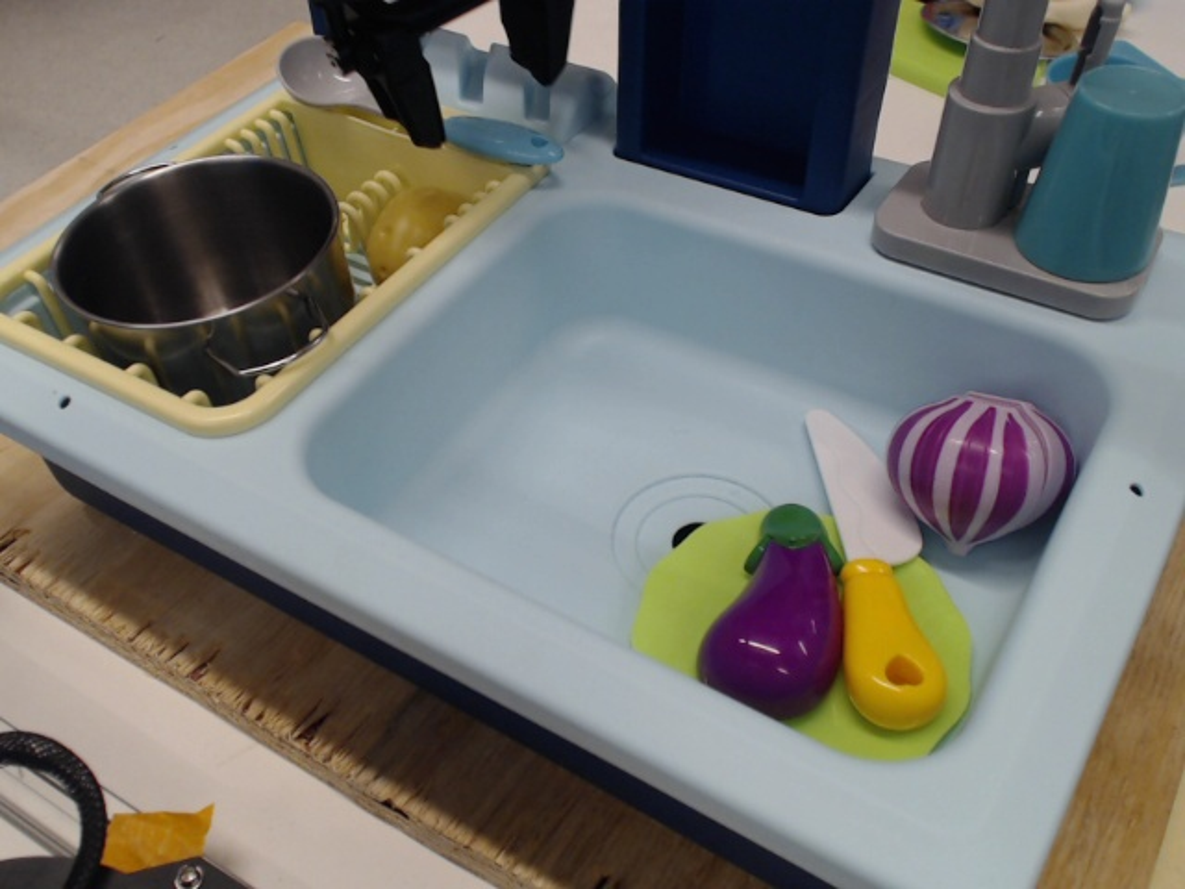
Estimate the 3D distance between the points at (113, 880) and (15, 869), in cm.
2.3
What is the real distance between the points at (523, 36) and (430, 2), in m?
0.054
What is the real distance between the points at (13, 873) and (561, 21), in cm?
30.8
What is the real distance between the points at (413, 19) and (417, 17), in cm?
0.1
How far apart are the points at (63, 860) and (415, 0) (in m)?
0.270
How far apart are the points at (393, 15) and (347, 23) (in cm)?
1.6
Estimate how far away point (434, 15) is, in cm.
37.0
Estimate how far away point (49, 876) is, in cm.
25.5
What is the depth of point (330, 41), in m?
0.354
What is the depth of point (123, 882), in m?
0.254
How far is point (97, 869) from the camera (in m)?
0.257
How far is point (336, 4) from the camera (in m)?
0.346
